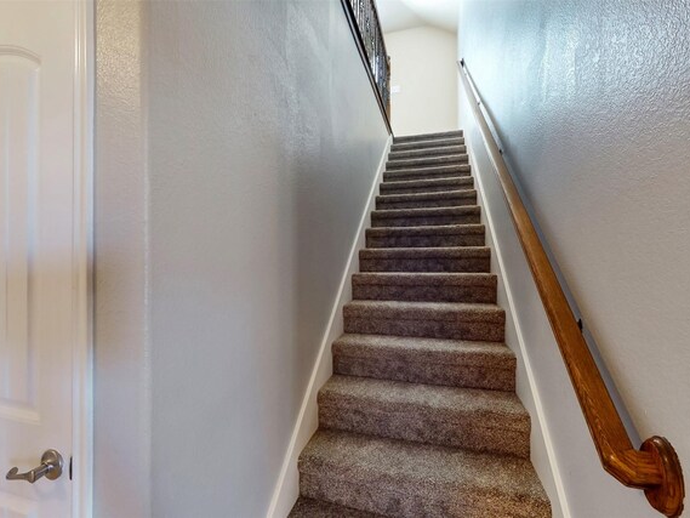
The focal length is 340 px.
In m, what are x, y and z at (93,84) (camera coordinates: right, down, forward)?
(-0.52, -0.36, 0.69)

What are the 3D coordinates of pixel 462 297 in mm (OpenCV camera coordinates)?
(709, 235, 2120)

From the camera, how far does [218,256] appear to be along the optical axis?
0.90 metres

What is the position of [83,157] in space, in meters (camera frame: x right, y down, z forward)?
(-0.54, -0.21, 0.68)

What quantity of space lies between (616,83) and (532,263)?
525mm

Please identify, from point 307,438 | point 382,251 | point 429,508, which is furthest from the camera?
point 382,251

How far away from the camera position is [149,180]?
2.21 feet

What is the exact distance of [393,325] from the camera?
200 cm

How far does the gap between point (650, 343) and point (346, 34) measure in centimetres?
250

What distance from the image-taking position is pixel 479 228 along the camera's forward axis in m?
2.50

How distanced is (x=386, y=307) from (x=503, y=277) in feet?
2.17

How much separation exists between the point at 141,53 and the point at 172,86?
3.2 inches

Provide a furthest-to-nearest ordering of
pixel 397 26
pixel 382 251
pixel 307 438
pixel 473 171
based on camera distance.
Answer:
pixel 397 26 → pixel 473 171 → pixel 382 251 → pixel 307 438

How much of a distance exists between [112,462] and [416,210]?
98.1 inches

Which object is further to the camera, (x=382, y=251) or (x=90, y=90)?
(x=382, y=251)

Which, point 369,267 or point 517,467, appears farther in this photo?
point 369,267

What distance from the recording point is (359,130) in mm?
2708

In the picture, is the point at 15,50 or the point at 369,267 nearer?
the point at 15,50

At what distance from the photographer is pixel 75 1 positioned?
0.69m

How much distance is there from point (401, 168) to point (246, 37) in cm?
286

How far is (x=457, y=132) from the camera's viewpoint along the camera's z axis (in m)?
4.06

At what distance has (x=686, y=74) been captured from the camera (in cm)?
59

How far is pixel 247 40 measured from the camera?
3.43ft
